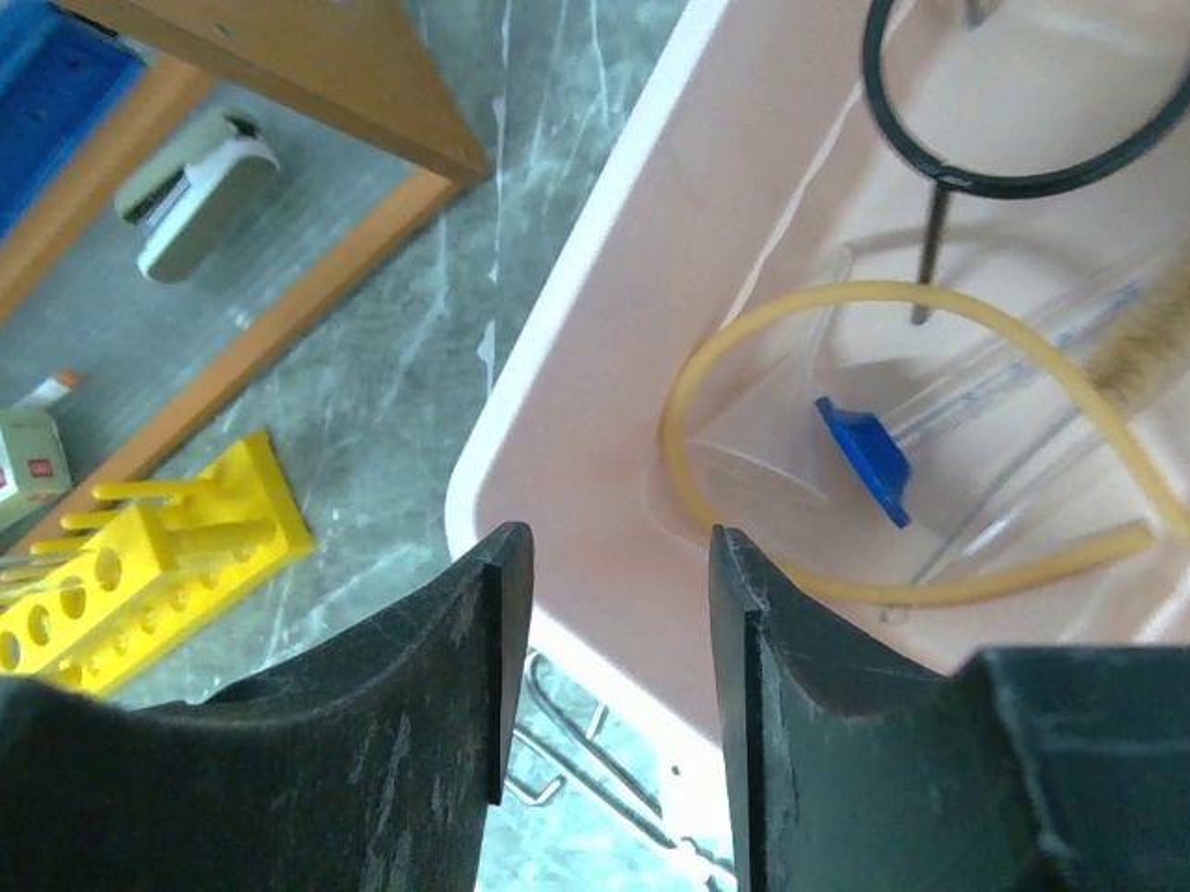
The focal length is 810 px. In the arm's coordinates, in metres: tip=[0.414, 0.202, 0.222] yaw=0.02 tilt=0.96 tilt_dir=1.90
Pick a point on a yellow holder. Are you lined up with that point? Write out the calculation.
Yellow holder: at (186, 549)
Going straight down, the gripper lands at: (836, 500)
Gap right in the picture ≈ -0.311 m
Gap up in the picture ≈ -0.028 m
Picture right, in the arm's axes = (cos(yaw), sin(yaw)) = (cos(0.02), sin(0.02)) = (1.000, 0.020)
Picture up, in the arm's axes = (-sin(yaw), cos(yaw)) = (-0.020, 1.000)
Move = gap right × picture right + gap up × picture up = -0.311 × (1.000, 0.020) + (-0.028) × (-0.020, 1.000) = (-0.310, -0.034) m
Target = tip + move = (0.414, 0.202) + (-0.310, -0.034) = (0.104, 0.168) m
Length of the move = √((-0.310)² + (-0.034)²) = 0.312 m
Lined up (within 0.02 m)? 0.312 ≥ 0.02, so no
